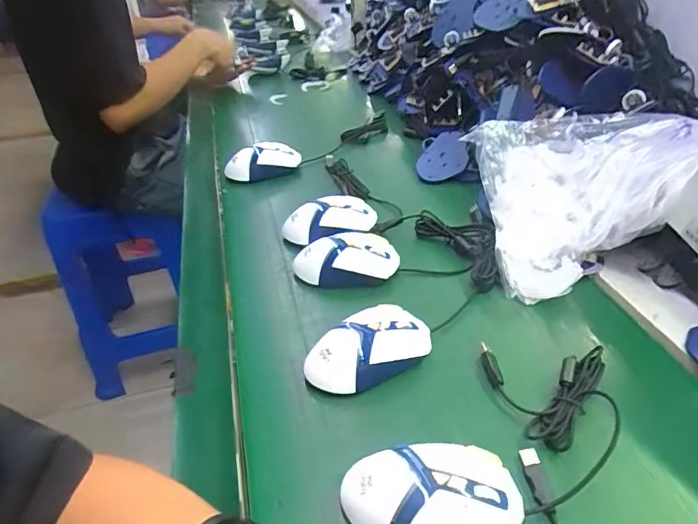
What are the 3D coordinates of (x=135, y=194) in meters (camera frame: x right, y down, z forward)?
(-0.510, -0.161, 1.131)

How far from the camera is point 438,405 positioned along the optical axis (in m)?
0.42

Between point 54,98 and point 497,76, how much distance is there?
1.03m

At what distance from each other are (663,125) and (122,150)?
1.04m

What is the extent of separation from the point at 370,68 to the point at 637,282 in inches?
38.50

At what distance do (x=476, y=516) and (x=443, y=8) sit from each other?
3.558 feet

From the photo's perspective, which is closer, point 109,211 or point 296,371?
point 296,371

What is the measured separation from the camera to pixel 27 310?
6.510ft

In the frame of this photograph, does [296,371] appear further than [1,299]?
No

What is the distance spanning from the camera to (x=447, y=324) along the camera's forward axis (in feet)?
1.63

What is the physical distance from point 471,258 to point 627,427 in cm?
25.5

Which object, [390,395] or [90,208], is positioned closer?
[390,395]

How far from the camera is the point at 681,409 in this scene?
488 mm

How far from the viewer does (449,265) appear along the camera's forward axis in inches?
22.75

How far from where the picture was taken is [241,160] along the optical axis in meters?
0.80

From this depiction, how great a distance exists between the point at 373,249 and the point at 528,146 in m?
0.28

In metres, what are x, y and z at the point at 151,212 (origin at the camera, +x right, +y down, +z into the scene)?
(-0.485, -0.121, 1.162)

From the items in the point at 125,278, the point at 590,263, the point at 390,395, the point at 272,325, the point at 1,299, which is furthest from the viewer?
the point at 1,299

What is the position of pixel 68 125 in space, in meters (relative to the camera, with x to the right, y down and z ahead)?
(-0.678, -0.328, 1.141)

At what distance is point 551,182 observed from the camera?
0.62 meters

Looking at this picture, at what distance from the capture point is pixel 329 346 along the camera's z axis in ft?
1.42

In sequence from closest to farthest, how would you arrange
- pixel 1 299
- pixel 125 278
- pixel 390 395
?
1. pixel 390 395
2. pixel 125 278
3. pixel 1 299

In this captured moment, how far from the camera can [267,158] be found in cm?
80.1
